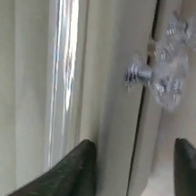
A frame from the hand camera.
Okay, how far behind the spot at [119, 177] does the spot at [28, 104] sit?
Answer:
~4 cm
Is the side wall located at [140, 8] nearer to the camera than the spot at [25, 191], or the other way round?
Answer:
The spot at [25, 191]
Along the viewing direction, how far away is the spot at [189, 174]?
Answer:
~10 cm
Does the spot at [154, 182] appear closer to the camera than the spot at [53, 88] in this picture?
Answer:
Nope
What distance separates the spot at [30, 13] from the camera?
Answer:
~18 cm
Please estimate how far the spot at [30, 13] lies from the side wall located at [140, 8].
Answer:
~7 cm
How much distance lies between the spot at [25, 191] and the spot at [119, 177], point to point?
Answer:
~7 cm
